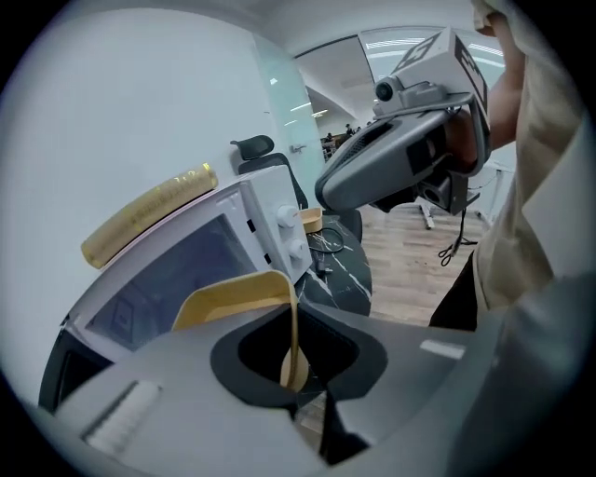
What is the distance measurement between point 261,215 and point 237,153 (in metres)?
0.875

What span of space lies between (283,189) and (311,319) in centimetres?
20.1

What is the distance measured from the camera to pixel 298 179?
1.421 meters

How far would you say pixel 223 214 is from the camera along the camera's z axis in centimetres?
19.4

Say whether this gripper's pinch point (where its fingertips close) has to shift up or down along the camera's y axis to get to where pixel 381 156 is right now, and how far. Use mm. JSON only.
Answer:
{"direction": "up", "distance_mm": 94}

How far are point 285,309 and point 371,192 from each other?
0.098m

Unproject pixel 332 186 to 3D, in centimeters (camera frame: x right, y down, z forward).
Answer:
(2.1, -2.9, 7.7)

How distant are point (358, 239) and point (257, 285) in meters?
0.825

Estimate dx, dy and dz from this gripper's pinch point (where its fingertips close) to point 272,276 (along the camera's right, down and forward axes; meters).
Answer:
(-0.033, -0.012, 0.033)

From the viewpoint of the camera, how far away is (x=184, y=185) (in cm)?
15.8

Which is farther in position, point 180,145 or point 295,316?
point 180,145

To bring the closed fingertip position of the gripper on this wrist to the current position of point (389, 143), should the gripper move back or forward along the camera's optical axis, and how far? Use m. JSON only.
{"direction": "back", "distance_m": 0.052}

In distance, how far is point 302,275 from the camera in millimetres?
348

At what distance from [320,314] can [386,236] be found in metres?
1.609

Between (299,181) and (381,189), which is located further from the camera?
(299,181)

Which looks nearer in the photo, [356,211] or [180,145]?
[180,145]

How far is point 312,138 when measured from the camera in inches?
61.04

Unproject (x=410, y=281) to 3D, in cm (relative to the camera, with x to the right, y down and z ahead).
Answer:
(88.4, 35.1, 88.7)

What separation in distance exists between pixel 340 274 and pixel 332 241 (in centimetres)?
13.0

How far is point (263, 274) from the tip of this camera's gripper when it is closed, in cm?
5.6

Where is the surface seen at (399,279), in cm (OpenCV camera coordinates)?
(80.8, 34.1, 93.4)

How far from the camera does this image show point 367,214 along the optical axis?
1811 millimetres

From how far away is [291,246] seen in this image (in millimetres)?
270

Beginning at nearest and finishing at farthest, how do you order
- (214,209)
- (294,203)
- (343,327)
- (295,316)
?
1. (343,327)
2. (295,316)
3. (214,209)
4. (294,203)

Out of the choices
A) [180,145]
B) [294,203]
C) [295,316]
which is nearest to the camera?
[295,316]

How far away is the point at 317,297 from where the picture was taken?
28.8cm

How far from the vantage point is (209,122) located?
24.22 inches
